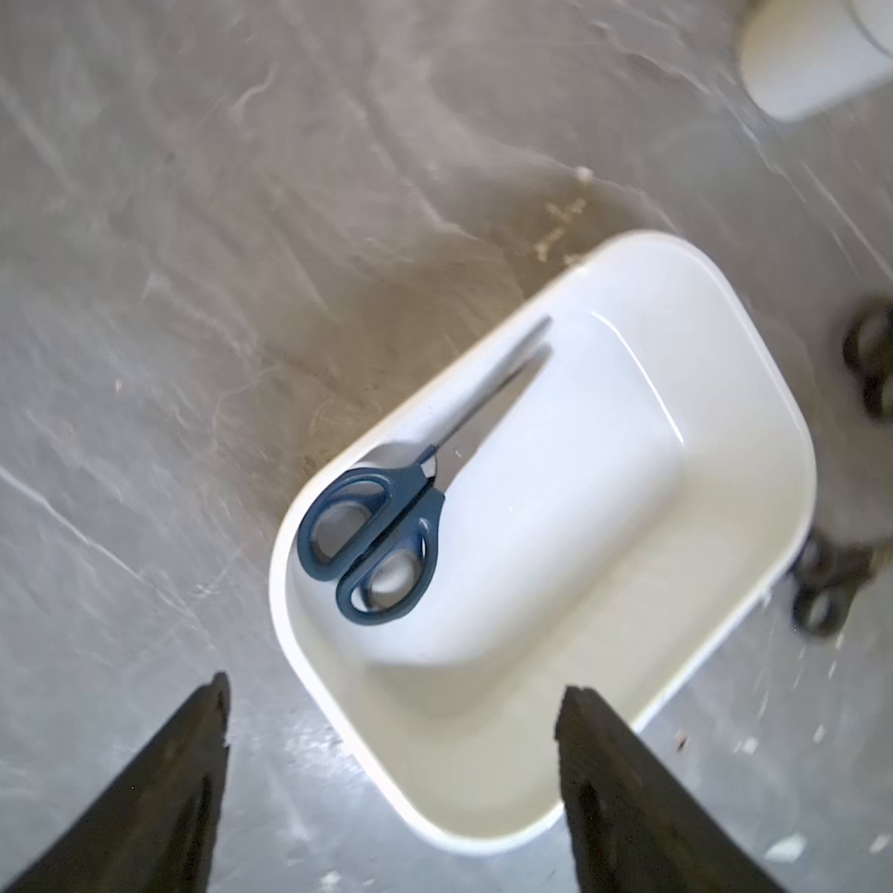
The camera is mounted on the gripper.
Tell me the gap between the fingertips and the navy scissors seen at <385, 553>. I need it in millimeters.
Approx. 136mm
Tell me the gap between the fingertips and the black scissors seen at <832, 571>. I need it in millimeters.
Approx. 349mm
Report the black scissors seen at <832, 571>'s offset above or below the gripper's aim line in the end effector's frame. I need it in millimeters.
123mm down
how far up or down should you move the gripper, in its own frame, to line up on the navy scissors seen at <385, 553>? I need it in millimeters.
63mm down
